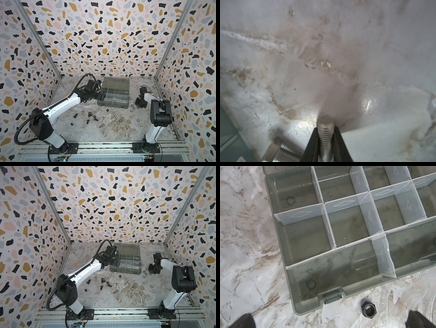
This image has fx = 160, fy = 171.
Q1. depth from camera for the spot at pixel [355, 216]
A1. 0.291 metres

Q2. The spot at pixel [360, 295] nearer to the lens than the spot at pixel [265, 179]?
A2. Nope

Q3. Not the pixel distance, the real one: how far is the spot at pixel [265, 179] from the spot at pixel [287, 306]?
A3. 0.188 metres

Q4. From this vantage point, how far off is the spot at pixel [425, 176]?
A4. 0.252 metres

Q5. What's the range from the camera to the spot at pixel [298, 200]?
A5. 0.289 metres

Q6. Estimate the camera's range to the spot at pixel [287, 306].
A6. 0.271 metres

